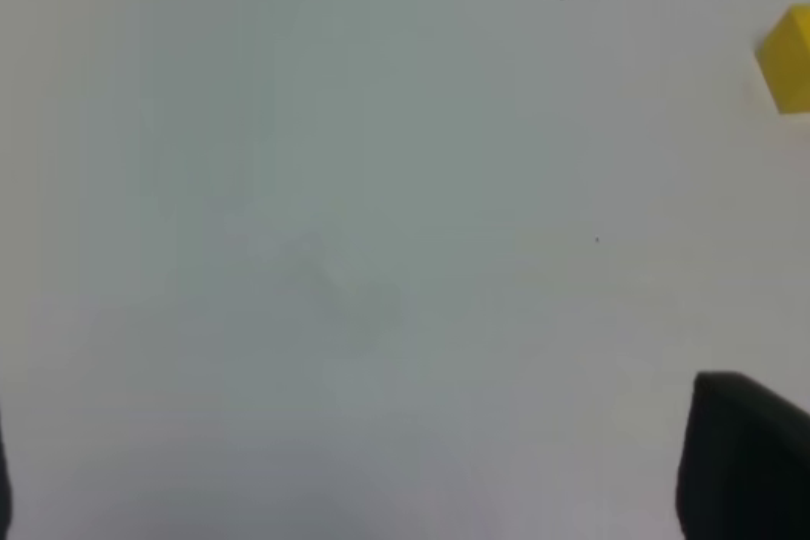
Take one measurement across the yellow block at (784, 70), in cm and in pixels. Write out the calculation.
Real size ≈ 4.6 cm
Endpoints: (784, 16), (784, 112)
Size in the image = 112 - 16 = 96 px
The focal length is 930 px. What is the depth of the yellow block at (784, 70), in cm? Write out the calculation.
Distance = focal length × real size / size in the image = 930 × 4.6 / 96 = 44.6 cm
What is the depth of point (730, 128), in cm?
45.3
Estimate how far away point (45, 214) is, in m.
0.430
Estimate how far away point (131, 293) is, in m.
0.413
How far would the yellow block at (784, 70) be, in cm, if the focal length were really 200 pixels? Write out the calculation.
Distance = focal length × real size / size in the image = 200 × 4.6 / 96 = 9.6 cm
